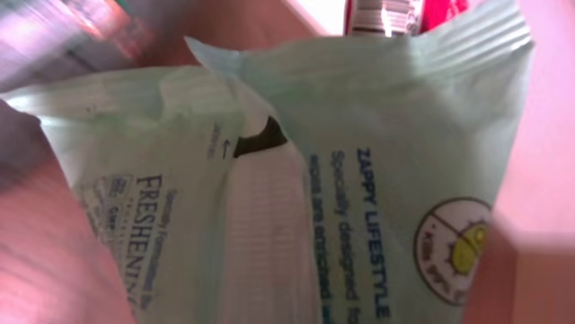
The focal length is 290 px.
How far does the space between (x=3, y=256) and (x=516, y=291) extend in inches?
48.15

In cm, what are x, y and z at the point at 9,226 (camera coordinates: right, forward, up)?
(-31.2, 32.2, -7.1)

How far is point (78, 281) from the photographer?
1.133ft

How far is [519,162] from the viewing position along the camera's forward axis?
77.5 centimetres

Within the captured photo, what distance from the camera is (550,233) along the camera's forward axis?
97.4cm

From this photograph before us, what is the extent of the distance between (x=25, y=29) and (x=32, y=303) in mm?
304

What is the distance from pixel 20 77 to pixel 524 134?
36.96 inches

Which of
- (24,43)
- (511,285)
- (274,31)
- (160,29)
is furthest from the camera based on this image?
(511,285)

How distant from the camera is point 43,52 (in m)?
0.327

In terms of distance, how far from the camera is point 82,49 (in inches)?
13.70

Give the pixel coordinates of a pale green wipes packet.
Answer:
(377, 154)

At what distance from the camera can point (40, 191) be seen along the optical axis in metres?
0.340

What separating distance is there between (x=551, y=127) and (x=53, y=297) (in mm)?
946

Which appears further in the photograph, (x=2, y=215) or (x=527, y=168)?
(x=527, y=168)

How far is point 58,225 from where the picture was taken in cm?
34.4

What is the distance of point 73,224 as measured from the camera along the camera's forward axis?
351mm

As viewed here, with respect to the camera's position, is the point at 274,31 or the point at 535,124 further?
the point at 535,124

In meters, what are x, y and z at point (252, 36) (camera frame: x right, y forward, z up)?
(-0.070, 0.532, 0.230)
